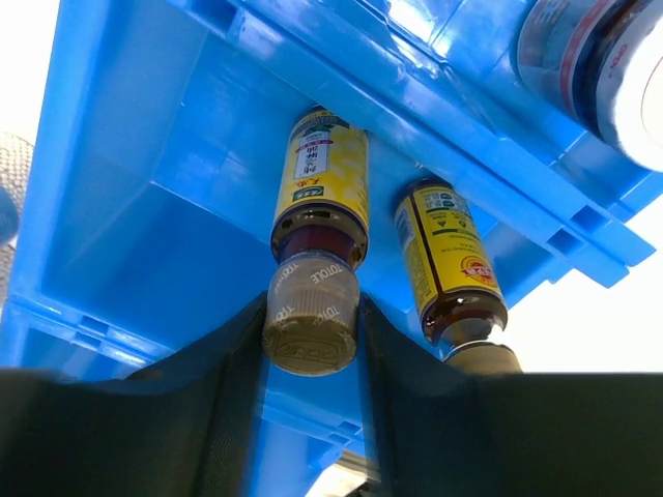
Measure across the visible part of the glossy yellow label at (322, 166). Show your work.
Real span ≈ 3.6 cm
Endpoints: (286, 162), (367, 171)
Span in the image = √((367 − 286)² + (171 − 162)²) = 81 px
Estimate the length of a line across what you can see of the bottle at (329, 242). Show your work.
Real span ≈ 3.5 cm
Endpoints: (271, 237), (367, 246)
Span in the image = √((367 − 271)² + (246 − 237)²) = 96 px
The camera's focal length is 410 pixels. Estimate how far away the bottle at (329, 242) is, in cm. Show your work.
Depth = focal length × real span / span in the image = 410 × 3.5 / 96 = 14.9 cm
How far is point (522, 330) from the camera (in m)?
0.319
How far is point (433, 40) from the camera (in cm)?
20.1
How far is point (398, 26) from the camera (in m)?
0.197
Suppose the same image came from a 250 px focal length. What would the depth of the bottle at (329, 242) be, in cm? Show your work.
Depth = focal length × real span / span in the image = 250 × 3.5 / 96 = 9.1 cm
